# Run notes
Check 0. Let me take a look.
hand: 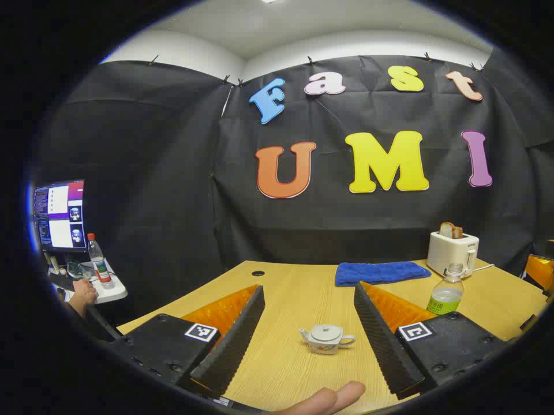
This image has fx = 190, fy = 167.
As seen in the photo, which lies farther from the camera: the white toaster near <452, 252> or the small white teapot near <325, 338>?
The white toaster.
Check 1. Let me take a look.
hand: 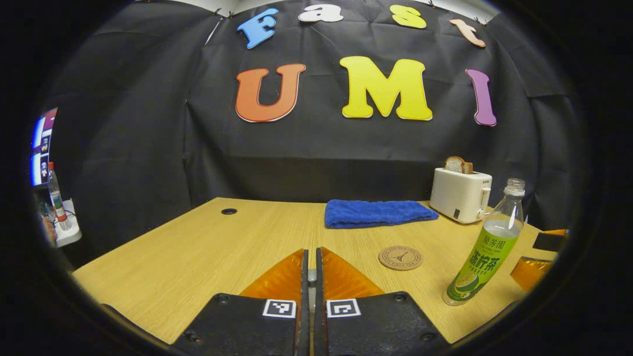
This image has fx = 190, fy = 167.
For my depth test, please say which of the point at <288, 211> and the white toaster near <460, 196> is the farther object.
The point at <288, 211>.
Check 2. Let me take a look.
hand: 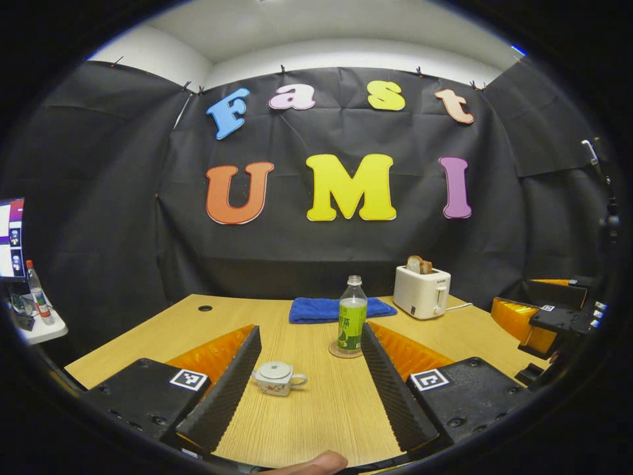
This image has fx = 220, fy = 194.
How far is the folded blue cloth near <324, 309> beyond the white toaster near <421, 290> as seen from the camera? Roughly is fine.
0.09 m.
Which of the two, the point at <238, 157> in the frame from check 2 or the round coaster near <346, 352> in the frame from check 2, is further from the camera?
The point at <238, 157> in the frame from check 2.
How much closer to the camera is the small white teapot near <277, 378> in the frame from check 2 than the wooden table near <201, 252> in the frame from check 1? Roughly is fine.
0.05 m.
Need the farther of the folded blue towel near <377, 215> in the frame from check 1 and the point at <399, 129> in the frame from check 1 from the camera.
The point at <399, 129> in the frame from check 1.
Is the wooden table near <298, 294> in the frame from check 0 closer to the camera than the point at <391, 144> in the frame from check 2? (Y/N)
Y.
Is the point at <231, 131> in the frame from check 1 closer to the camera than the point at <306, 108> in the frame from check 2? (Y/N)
Y.
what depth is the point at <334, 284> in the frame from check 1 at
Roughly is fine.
0.09 m.
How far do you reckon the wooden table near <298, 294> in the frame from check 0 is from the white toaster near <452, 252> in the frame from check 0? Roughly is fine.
0.51 m.
